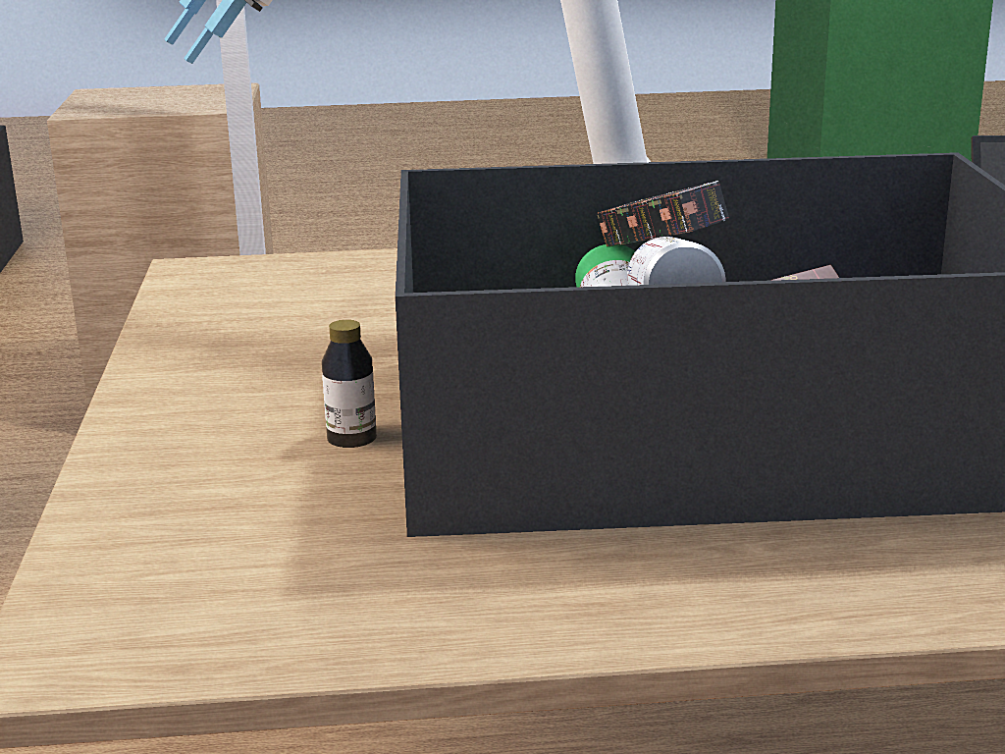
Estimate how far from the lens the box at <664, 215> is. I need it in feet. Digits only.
4.4
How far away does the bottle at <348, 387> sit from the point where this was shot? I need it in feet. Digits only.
4.5
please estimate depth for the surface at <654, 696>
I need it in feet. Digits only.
3.4
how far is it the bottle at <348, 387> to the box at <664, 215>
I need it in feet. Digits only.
1.1
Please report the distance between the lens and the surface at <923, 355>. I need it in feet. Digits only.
3.9
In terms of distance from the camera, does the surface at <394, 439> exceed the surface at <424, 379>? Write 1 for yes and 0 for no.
1
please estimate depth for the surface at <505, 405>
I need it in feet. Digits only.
3.9
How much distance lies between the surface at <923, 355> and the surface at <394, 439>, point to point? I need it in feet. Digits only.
1.7
